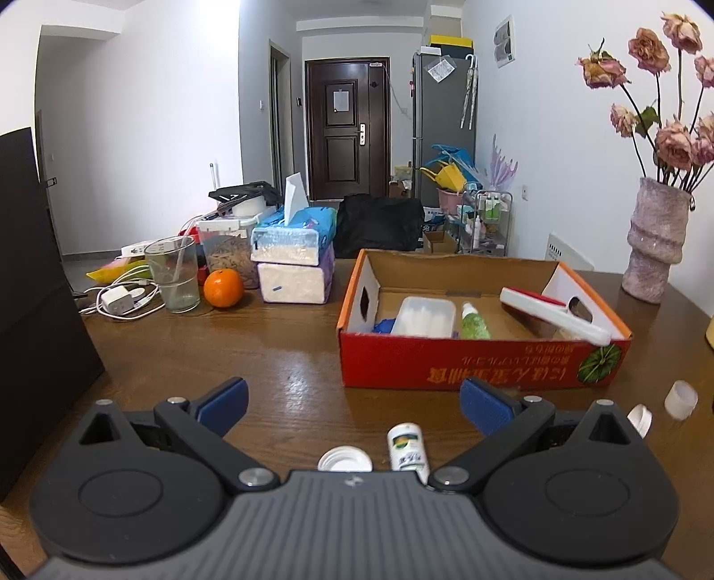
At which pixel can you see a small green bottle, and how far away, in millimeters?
(474, 321), 395 millimeters

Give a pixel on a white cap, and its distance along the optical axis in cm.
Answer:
(345, 460), 24.4 cm

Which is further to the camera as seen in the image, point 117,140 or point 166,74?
point 117,140

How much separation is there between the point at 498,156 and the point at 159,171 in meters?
2.85

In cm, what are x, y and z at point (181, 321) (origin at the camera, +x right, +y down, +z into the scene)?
(-26.3, 3.7, 45.9)

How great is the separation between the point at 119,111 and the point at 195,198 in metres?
1.30

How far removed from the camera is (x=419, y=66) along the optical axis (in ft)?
7.82

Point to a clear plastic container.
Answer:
(424, 317)

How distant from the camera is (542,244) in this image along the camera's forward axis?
151.9cm

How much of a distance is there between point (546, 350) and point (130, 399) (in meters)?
0.45

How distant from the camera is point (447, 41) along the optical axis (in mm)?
2327

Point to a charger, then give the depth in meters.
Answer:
(117, 300), 0.460 meters

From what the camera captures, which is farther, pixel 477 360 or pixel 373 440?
pixel 477 360

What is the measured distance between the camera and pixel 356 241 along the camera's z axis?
1782 millimetres

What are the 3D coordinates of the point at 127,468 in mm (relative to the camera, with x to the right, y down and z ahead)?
(-48, 36, 51)

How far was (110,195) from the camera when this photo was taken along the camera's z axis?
2.64 m

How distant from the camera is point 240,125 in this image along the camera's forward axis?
236.1 cm

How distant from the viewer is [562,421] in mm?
79

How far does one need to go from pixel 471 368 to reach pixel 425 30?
4.52m

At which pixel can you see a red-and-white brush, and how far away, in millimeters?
(554, 312), 333 millimeters

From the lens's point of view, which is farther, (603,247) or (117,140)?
(117,140)

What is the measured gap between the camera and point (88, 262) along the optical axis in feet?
9.61

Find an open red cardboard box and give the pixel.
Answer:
(482,364)
